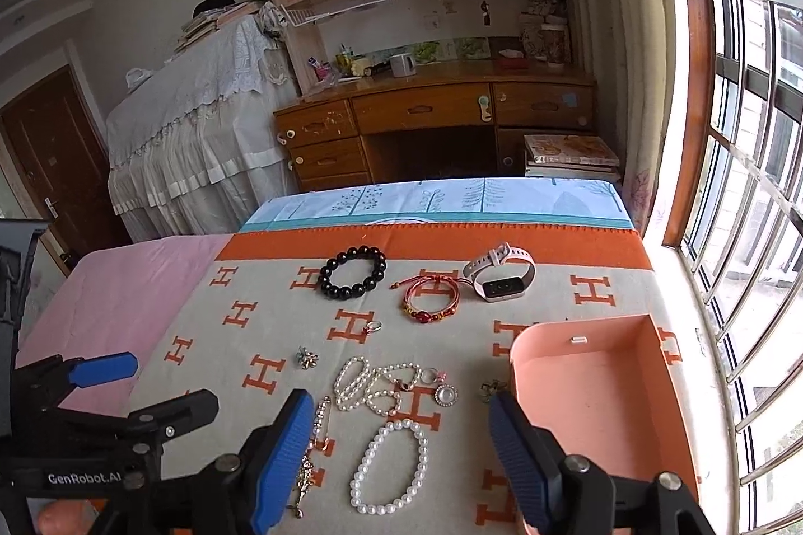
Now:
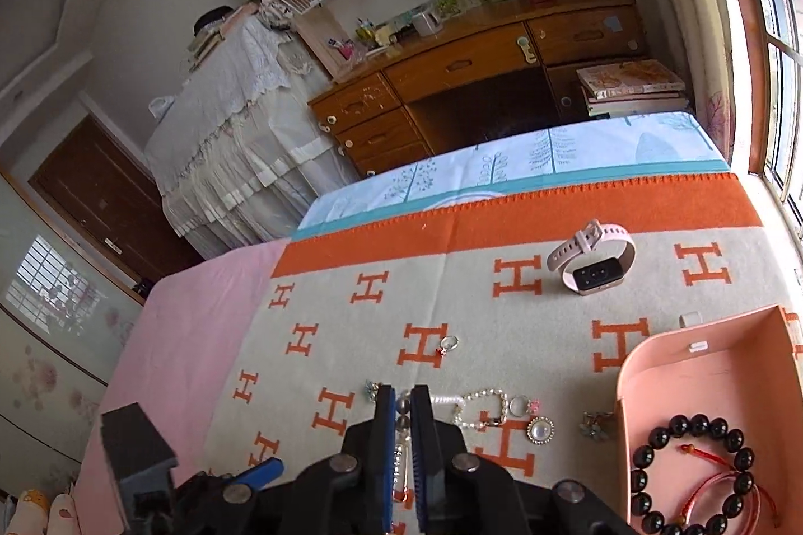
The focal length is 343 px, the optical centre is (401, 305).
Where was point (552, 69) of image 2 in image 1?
[503, 130]
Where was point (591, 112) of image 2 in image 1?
[527, 172]
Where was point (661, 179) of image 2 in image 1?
[570, 228]
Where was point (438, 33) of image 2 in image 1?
[410, 76]
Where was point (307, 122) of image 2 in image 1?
[267, 131]
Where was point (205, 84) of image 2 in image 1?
[185, 68]
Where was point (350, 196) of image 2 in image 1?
[301, 203]
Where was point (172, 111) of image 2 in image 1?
[146, 85]
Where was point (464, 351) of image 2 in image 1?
[386, 333]
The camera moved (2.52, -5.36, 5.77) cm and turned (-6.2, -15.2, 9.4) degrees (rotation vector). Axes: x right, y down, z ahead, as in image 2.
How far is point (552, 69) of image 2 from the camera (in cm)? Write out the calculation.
Same point in image 1: (503, 130)
Lens distortion: too large to triangulate
Depth ≈ 75.3 cm
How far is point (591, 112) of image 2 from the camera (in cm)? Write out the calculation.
Same point in image 1: (527, 172)
Lens distortion: too large to triangulate
Depth ≈ 61.8 cm
